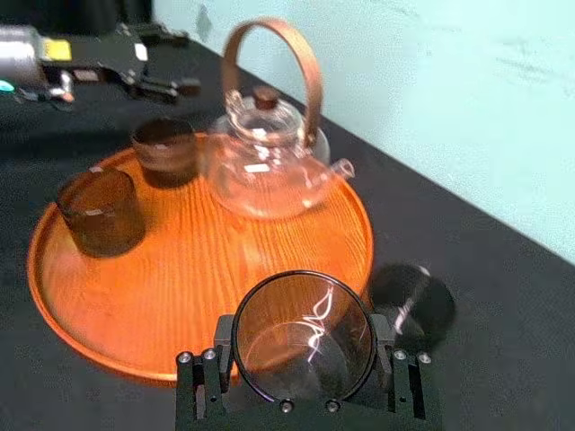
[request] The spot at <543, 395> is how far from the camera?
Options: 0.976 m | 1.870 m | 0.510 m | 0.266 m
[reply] 0.266 m
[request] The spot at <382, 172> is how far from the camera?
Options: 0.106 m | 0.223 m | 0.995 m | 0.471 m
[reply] 0.471 m
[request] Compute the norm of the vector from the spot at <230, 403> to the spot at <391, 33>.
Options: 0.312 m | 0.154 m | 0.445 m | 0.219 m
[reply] 0.445 m
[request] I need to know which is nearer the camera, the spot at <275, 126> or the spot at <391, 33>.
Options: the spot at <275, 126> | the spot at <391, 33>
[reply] the spot at <275, 126>
